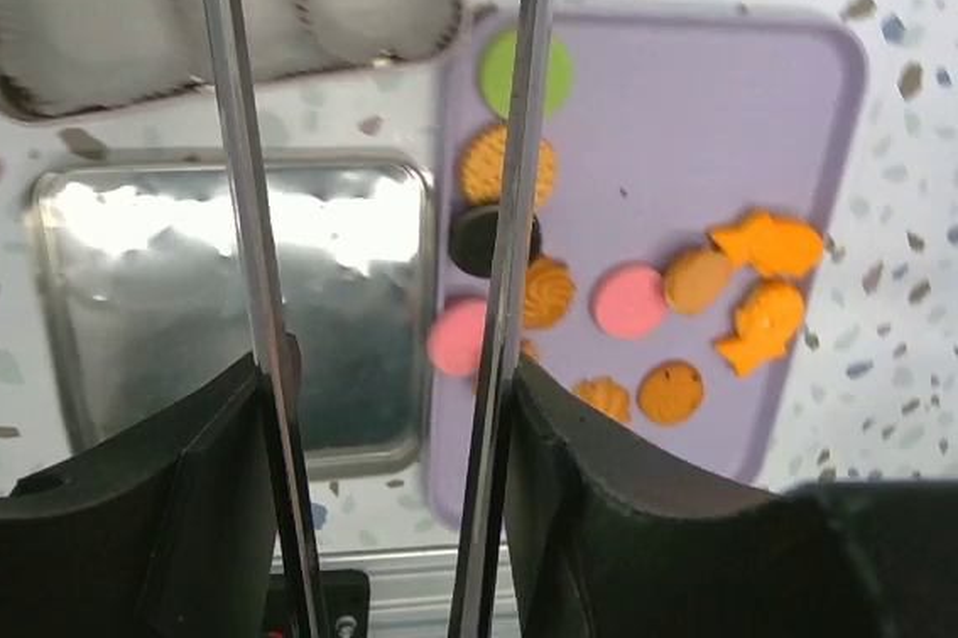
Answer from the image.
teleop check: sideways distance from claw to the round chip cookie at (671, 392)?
15.4 cm to the right.
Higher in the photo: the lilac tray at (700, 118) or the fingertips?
The lilac tray at (700, 118) is higher in the photo.
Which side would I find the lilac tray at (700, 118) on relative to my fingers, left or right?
Easy: right.
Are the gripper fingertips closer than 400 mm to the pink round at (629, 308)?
Yes
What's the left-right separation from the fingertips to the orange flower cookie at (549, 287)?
About 7.3 cm to the right.
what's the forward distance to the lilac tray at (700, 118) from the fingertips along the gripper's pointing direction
About 19.0 cm.
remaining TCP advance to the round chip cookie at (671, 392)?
11.0 cm along the approach axis.
